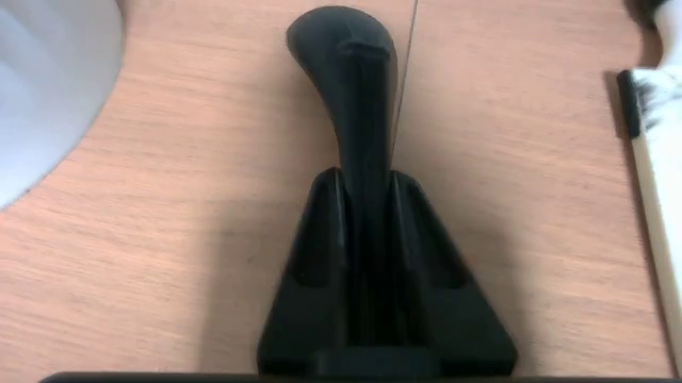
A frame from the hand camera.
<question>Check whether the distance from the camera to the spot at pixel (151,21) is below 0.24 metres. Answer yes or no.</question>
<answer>yes</answer>
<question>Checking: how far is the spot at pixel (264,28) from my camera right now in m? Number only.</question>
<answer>0.16</answer>
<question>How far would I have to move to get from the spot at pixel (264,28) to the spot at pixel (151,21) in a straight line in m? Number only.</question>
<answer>0.05</answer>
